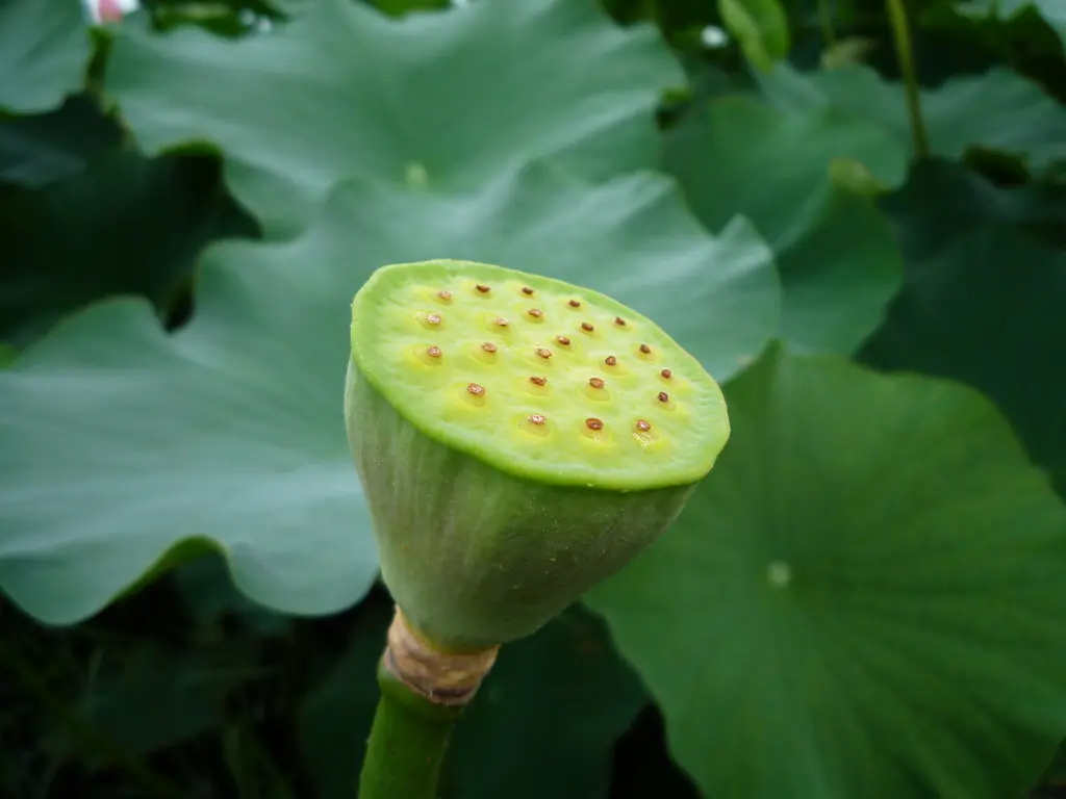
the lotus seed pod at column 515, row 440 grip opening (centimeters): 9.3
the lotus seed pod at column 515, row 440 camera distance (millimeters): 351
